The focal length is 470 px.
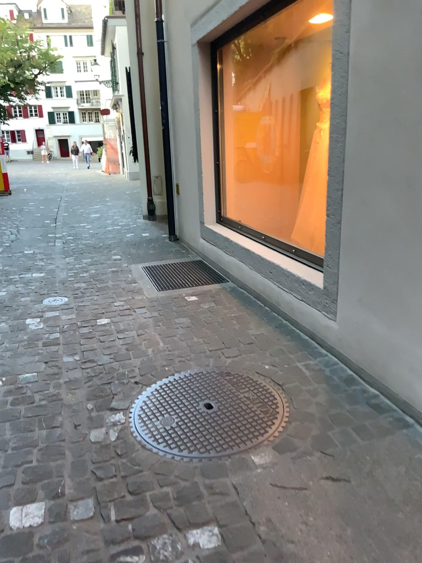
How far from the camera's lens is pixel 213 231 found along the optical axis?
4488 mm

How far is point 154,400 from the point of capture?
225 cm

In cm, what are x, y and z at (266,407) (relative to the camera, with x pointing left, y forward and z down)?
(-26, 215, 60)

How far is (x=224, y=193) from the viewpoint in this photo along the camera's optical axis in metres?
4.72

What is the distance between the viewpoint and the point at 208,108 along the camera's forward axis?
451 cm

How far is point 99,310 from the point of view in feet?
11.5

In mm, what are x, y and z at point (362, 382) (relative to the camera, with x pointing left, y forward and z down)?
(-750, 2295, 527)

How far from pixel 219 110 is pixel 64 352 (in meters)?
2.81

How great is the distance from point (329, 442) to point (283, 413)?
0.85 feet

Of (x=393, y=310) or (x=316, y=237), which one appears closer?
(x=393, y=310)

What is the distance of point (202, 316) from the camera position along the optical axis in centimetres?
328

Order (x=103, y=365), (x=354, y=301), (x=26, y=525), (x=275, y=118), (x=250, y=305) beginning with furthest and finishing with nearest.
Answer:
1. (x=275, y=118)
2. (x=250, y=305)
3. (x=103, y=365)
4. (x=354, y=301)
5. (x=26, y=525)

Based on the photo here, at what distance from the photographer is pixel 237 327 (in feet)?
10.0

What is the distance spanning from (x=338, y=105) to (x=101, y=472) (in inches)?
75.6

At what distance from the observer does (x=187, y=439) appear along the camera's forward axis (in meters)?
1.94

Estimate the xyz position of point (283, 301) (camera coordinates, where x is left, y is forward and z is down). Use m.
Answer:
(-0.49, 3.11, 0.17)

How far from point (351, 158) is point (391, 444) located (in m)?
1.26

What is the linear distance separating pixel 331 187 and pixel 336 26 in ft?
2.43

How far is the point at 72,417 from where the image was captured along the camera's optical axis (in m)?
2.14

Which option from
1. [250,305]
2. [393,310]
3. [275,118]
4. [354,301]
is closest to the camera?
[393,310]

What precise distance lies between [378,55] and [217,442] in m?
1.72

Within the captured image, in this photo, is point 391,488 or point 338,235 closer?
point 391,488
